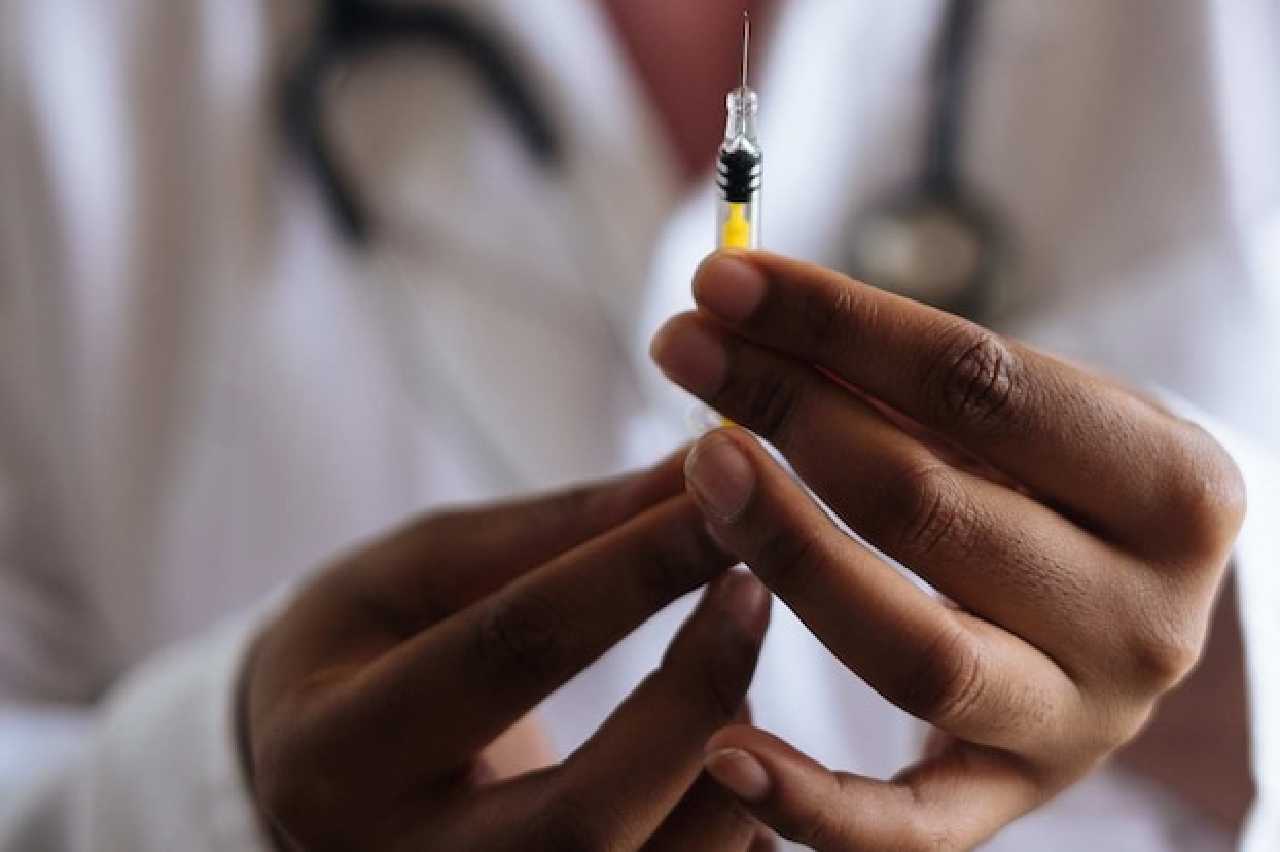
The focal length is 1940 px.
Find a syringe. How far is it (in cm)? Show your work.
Location: (739, 163)
Edge pixels: (735, 247), (745, 15)
Size in pixels = sqrt((745 - 735)**2 + (247 - 15)**2) = 232 px
Physical size ~ 3.8 cm
Distance = focal length * physical size / size in pixels = 1940 * 3.8 / 232 = 31.8 cm
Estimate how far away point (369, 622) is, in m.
0.365
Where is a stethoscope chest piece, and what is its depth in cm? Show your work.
Location: (929, 250)
Edge pixels: (852, 229), (1001, 270)
Size in pixels = sqrt((1001 - 852)**2 + (270 - 229)**2) = 155 px
Physical size ~ 4.1 cm
Distance = focal length * physical size / size in pixels = 1940 * 4.1 / 155 = 51.3 cm
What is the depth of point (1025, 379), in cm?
30.1
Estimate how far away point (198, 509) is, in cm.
54.3
